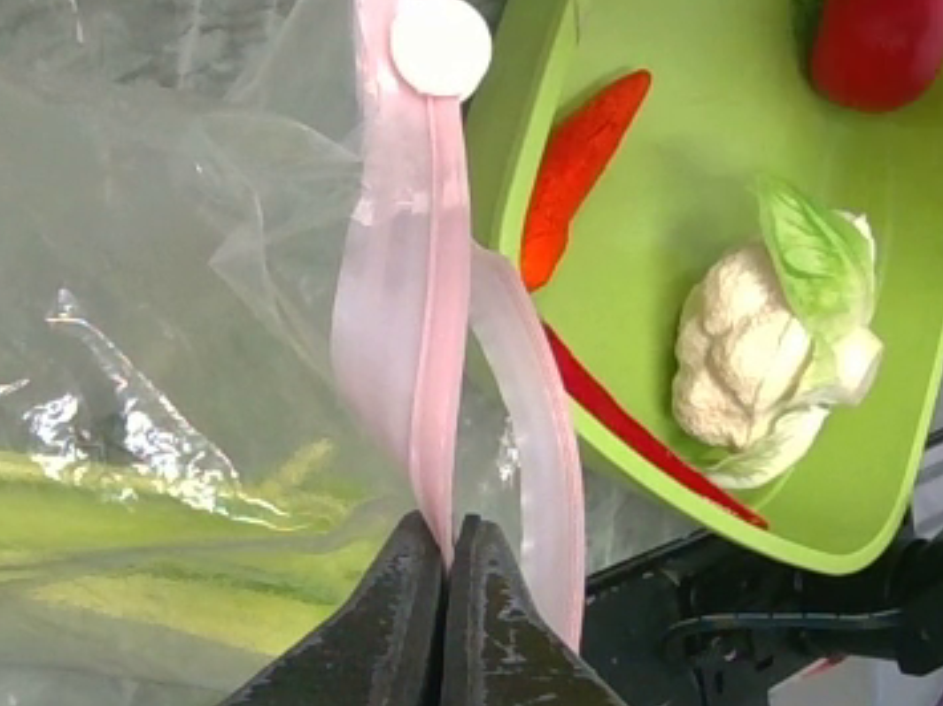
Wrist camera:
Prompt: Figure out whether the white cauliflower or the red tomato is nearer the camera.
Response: the white cauliflower

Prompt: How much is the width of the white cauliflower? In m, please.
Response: 0.111 meters

